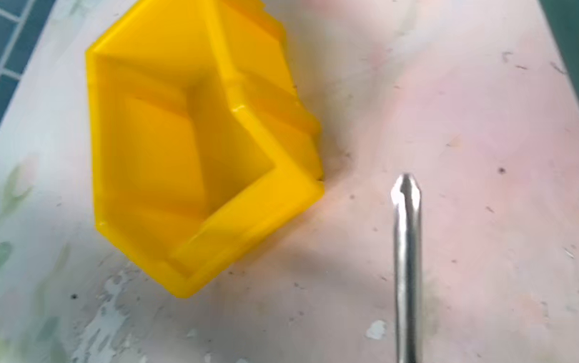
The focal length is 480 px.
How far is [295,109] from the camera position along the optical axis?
31.2 cm

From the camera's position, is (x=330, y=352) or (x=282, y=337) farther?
(x=282, y=337)

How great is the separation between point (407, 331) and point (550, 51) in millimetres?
214

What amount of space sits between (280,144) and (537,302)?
153 mm

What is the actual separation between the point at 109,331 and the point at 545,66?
0.37 m

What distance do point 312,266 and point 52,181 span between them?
13.68 inches

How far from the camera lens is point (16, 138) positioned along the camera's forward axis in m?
0.64

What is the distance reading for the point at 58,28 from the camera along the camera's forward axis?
643 millimetres

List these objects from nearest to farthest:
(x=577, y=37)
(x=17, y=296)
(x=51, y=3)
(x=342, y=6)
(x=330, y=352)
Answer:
(x=577, y=37) → (x=330, y=352) → (x=342, y=6) → (x=17, y=296) → (x=51, y=3)

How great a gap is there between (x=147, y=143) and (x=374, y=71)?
17.1cm

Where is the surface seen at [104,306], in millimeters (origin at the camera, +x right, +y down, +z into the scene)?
(-139, 89, 445)

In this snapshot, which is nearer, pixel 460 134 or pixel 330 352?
pixel 460 134

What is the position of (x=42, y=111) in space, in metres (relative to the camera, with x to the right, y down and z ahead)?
(-0.265, -0.078, 0.615)

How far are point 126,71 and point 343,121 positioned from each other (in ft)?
0.58

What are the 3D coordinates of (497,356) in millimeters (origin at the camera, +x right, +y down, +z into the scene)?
(101, 79, 227)

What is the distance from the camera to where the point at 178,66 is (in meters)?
0.41

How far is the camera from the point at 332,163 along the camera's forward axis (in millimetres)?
322

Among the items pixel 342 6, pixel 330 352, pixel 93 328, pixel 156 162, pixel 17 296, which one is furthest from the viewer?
pixel 17 296

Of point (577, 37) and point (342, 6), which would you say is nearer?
point (577, 37)

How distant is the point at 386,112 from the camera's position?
0.30m

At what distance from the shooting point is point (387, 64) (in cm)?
31.0

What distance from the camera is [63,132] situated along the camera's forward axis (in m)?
0.57

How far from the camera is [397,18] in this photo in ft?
1.03
